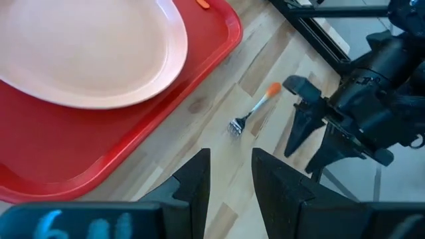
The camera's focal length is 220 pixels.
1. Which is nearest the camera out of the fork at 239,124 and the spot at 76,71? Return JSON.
{"estimate": "spot at 76,71"}
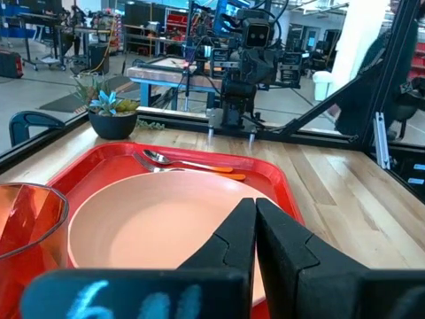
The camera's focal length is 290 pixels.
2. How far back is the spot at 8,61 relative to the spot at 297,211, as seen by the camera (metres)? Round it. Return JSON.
{"estimate_m": 4.11}
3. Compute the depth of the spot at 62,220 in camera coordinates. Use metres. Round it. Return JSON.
{"estimate_m": 0.19}
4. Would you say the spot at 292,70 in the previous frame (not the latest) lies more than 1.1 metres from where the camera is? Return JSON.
{"estimate": false}
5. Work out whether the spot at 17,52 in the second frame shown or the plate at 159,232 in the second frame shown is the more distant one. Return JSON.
{"estimate": "spot at 17,52 in the second frame shown"}
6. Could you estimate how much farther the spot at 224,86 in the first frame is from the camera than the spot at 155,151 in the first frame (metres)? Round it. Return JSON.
{"estimate_m": 0.10}
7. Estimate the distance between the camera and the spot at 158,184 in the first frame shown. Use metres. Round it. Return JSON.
{"estimate_m": 0.27}
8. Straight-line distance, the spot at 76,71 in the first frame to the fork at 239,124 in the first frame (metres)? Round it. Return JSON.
{"estimate_m": 0.25}
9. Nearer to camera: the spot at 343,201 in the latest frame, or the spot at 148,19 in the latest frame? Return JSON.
{"estimate": "spot at 343,201 in the latest frame"}
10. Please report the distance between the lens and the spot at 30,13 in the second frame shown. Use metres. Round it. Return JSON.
{"estimate_m": 4.68}
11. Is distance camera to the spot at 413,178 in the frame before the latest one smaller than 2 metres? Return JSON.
{"estimate": false}
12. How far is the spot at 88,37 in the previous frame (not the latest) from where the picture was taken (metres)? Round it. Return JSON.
{"estimate_m": 0.29}
